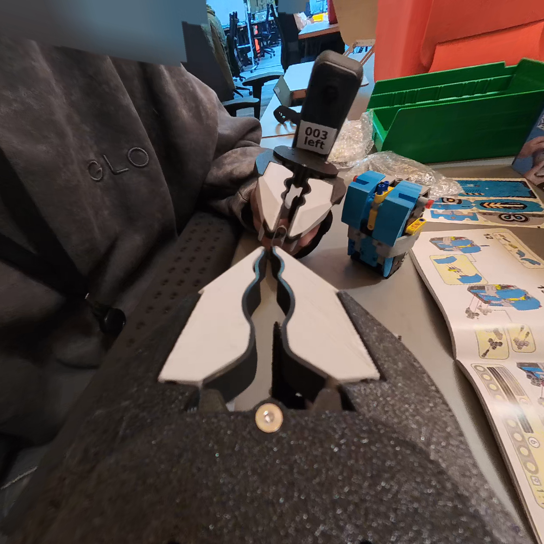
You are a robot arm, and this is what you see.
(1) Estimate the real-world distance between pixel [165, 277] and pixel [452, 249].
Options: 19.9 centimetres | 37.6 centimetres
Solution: 37.6 centimetres
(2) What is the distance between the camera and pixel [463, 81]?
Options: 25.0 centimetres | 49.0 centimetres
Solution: 49.0 centimetres
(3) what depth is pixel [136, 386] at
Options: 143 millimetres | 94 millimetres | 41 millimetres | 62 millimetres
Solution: 62 millimetres
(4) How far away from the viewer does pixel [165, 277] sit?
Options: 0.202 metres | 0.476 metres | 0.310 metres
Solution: 0.310 metres
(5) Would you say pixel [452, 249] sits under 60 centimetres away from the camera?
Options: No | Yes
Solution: Yes
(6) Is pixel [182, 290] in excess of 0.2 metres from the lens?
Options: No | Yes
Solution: Yes
